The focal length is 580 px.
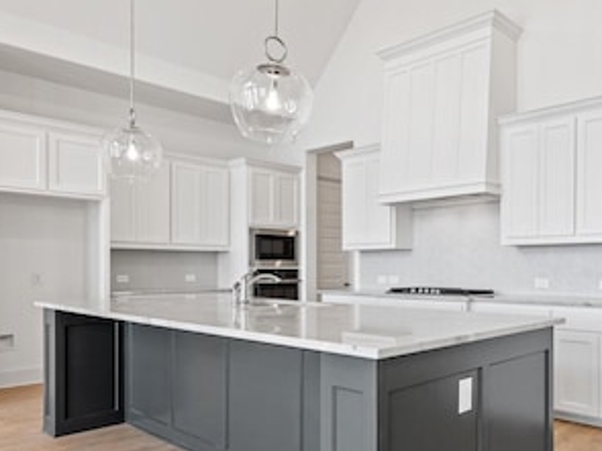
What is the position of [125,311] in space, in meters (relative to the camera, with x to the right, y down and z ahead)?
(-0.96, 0.50, 3.37)

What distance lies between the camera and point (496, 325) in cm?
219

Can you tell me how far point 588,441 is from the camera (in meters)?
3.46

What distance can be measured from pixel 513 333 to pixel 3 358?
5.16 m

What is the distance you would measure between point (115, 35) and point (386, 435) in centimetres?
519

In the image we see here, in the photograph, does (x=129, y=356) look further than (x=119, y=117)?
No

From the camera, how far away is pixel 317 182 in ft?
25.3

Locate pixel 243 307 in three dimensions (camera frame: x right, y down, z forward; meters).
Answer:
(-0.32, 0.51, 3.54)

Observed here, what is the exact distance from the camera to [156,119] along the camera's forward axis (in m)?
7.03

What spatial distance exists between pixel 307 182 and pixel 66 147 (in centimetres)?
284

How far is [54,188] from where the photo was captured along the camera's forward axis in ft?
18.7

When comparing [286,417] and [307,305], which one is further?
[307,305]

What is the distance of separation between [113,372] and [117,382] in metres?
0.08

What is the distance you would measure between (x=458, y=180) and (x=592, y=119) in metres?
1.19

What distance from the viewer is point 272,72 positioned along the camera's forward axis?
317 cm

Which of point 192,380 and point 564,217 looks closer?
point 192,380

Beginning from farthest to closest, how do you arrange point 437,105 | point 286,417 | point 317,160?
point 317,160 → point 437,105 → point 286,417

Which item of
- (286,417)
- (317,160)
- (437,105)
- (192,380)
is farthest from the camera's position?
(317,160)

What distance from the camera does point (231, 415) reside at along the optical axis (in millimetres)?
3166

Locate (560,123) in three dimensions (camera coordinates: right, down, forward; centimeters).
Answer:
(204, -79, 436)

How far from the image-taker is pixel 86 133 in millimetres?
5899

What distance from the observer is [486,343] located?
2.16 m

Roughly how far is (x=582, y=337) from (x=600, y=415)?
551mm
